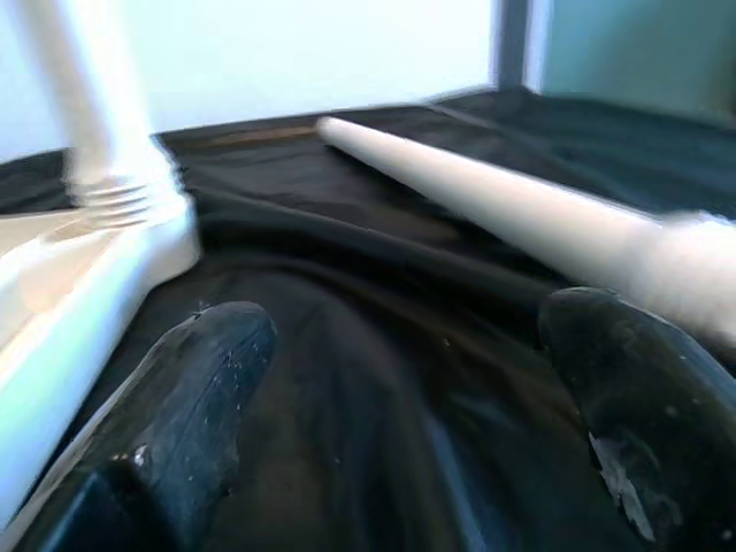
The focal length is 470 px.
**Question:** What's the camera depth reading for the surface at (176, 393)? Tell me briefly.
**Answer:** Depth: 2.5 inches.

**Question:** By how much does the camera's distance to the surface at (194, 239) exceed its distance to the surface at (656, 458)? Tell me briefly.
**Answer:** by 7.3 inches

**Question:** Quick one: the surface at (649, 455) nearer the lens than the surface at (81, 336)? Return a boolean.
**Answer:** True

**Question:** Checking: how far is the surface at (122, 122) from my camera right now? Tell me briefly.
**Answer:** The camera is 7.8 inches from the surface at (122, 122).

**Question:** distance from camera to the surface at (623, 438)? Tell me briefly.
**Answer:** The depth is 2.8 inches.

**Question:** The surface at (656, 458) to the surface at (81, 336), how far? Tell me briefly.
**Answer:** It comes to 6.7 inches.

